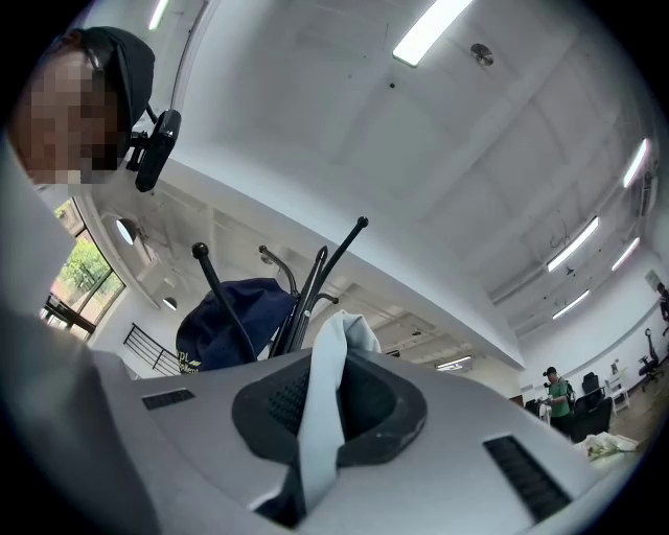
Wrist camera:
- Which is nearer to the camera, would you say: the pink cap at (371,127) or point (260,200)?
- I can't answer that: there isn't a pink cap in the photo.
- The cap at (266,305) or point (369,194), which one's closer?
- Looks like the cap at (266,305).
